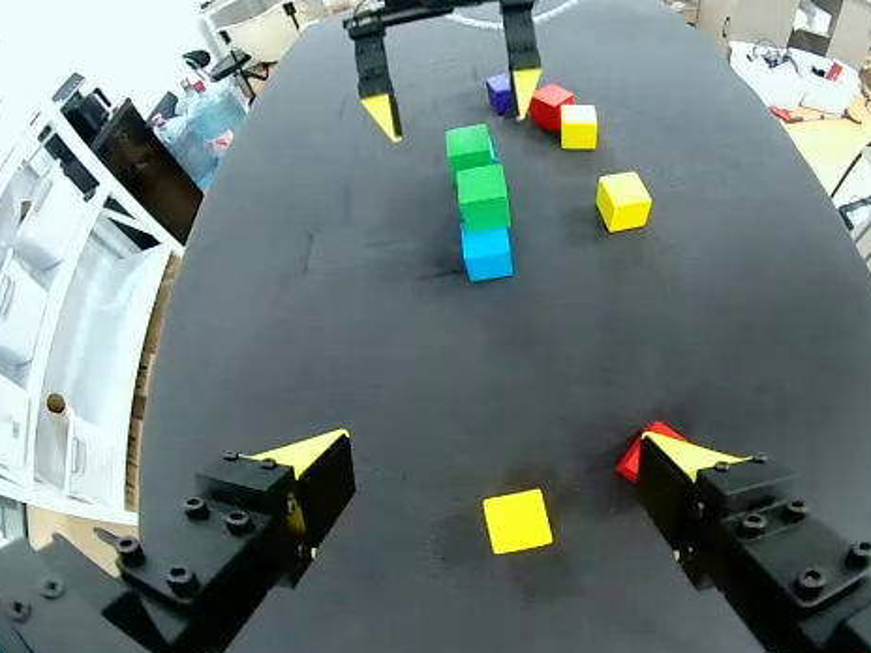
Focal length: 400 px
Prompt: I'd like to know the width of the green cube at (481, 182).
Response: 1.2 inches or so.

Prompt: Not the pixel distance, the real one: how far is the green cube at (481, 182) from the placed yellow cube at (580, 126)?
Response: Around 4.9 inches, point to point.

